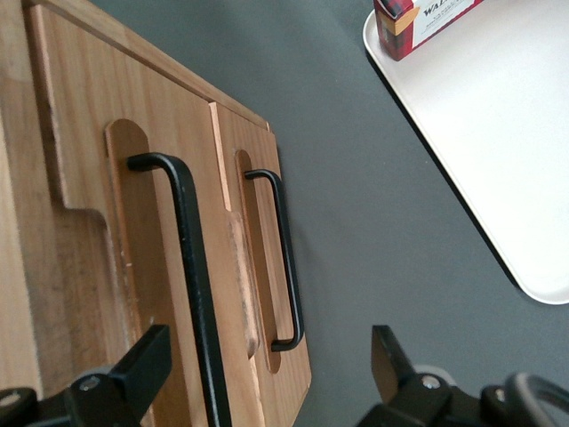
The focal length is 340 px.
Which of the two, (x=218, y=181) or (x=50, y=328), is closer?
(x=50, y=328)

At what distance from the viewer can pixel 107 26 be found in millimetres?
186

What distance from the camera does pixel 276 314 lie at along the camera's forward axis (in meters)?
0.335

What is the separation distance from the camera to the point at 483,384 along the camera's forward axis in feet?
1.270

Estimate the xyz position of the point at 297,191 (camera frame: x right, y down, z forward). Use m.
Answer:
(0.011, -0.028, 0.441)

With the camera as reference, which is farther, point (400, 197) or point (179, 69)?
point (400, 197)

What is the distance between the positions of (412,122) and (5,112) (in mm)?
372

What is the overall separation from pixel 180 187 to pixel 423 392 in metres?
0.135

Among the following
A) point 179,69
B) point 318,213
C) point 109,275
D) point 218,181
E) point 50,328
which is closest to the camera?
point 50,328

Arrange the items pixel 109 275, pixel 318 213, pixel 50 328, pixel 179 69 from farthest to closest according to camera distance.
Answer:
pixel 318 213
pixel 179 69
pixel 109 275
pixel 50 328

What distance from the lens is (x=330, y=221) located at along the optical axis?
43.0cm

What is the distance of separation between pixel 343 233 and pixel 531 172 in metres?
0.212

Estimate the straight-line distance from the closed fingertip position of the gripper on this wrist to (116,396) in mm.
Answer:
72

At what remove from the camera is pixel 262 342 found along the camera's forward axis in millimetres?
305

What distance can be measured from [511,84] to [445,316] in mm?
265

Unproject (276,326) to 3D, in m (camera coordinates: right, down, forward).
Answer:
(-0.011, 0.108, 0.331)

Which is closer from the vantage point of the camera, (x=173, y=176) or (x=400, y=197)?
(x=173, y=176)

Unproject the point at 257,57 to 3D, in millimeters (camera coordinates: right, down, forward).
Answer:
(-41, -205, 448)

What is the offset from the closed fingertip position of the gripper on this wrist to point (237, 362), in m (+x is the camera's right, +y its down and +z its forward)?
(-0.030, 0.062, 0.111)

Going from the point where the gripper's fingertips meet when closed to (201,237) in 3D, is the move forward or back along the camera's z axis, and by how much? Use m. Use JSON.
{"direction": "forward", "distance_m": 0.024}

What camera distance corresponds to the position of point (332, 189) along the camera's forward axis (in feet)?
1.402

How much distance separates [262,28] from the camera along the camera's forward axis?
444 millimetres

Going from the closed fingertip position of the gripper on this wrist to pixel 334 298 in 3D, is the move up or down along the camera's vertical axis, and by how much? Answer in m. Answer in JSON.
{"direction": "down", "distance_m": 0.054}

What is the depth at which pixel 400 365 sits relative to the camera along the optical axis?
0.106 meters

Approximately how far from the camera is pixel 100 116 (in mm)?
170

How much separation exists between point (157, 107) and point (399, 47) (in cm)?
26.9

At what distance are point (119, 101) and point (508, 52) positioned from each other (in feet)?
1.270
